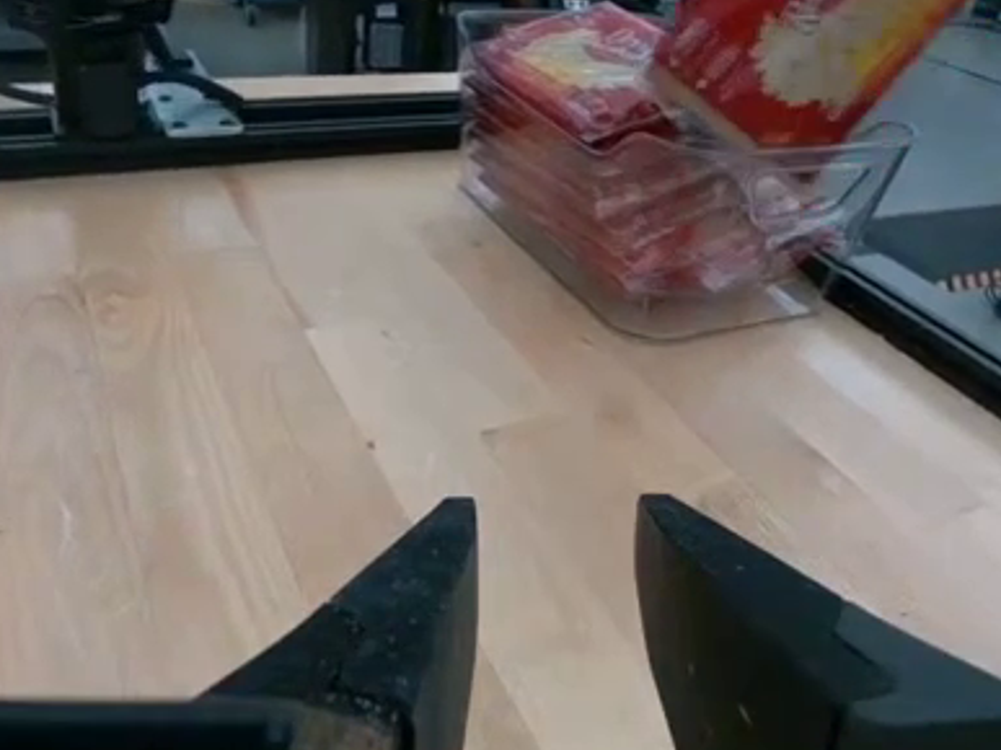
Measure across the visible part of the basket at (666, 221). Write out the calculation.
Real span: about 23.4 cm
Edge pixels: (465, 107), (836, 258)
Span in pixels = sqrt((836 - 465)^2 + (258 - 107)^2) = 401 px
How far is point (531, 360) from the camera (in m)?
0.404
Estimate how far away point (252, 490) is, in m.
0.313
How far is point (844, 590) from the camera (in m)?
0.305
